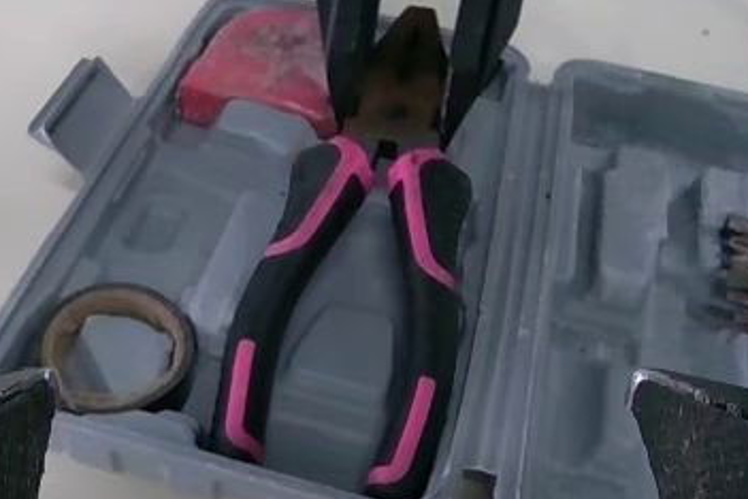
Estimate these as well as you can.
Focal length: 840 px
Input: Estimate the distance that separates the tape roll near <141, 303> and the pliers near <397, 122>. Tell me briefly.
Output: Close to 9.2 cm.
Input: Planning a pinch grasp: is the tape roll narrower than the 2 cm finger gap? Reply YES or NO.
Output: NO.
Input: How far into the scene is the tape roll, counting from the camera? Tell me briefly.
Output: It's about 22.8 cm away.
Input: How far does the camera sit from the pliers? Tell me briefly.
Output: About 24.6 cm.
